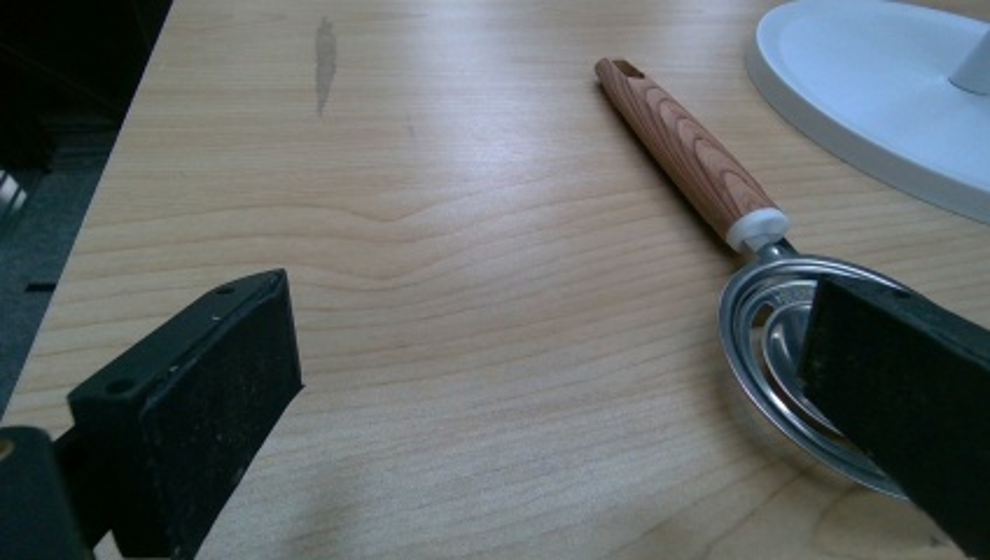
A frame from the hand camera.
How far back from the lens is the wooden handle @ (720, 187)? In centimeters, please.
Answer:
Depth: 16.2 cm.
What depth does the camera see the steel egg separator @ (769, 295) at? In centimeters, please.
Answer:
14.4 cm or so.
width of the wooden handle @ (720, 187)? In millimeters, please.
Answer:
Probably around 19 mm.
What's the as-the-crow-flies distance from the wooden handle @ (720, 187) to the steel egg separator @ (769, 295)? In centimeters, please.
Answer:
I'd say 3.9 cm.
